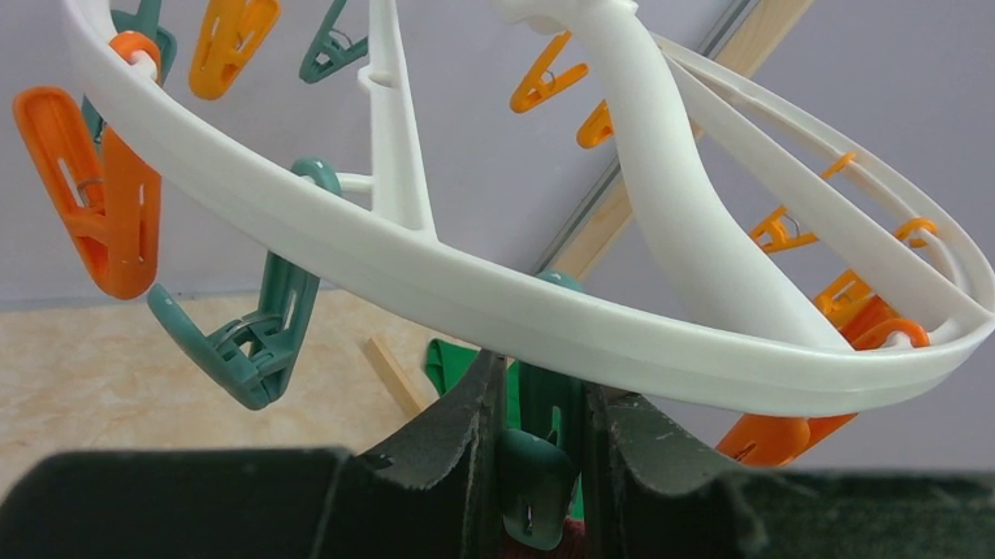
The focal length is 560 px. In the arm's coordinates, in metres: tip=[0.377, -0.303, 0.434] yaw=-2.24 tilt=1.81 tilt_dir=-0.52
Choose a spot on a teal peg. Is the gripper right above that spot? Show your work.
Teal peg: pixel (536, 476)
Where the gripper would land: below the image
Error right in the image: about -0.003 m
Error up in the image: about -0.041 m, after correcting for the viewing angle (in raw pixels, the point is above the landing spot)
Image right, in the arm's axes = (cos(yaw), sin(yaw)) = (cos(-2.24), sin(-2.24)) = (-0.620, -0.784)
Image up, in the arm's axes = (-sin(yaw), cos(yaw)) = (0.784, -0.620)
Move = error right * image right + error up * image up = -0.003 * (-0.620, -0.784) + (-0.041) * (0.784, -0.620) = (-0.030, 0.028) m
Goal = tip + move = (0.377, -0.303) + (-0.030, 0.028) = (0.347, -0.275) m
Distance to move = sqrt((-0.030)^2 + 0.028^2) = 0.041 m
Lined up (within 0.02 m)? 0.041 >= 0.02, so no
